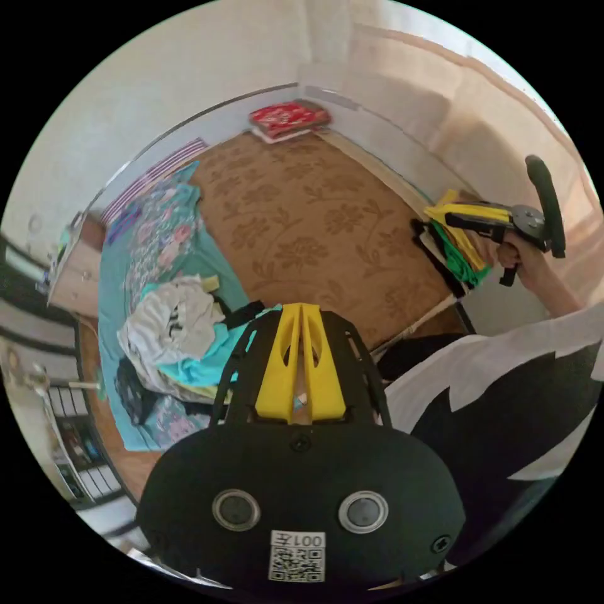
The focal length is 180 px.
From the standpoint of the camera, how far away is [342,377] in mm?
75

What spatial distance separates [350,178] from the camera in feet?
2.79

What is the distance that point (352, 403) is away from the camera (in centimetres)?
6.5

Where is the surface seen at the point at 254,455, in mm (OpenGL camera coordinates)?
(-16, -46, -43)

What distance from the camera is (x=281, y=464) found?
0.134 ft

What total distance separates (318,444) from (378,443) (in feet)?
0.07

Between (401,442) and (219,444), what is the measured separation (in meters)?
0.06

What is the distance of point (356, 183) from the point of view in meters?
0.84

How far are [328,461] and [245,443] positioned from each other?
0.03m

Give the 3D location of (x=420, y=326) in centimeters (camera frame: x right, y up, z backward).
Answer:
(48.6, -7.9, -66.0)

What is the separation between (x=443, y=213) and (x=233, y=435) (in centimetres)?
89.4

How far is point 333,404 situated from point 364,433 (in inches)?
0.74

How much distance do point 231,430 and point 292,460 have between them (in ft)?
0.07

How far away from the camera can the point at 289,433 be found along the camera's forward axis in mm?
49

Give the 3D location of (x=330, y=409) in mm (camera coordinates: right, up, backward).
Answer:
(10, -40, -63)

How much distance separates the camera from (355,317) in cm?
66.3

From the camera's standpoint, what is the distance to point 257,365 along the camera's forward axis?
7.9 cm

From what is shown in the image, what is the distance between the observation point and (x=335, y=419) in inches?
2.44
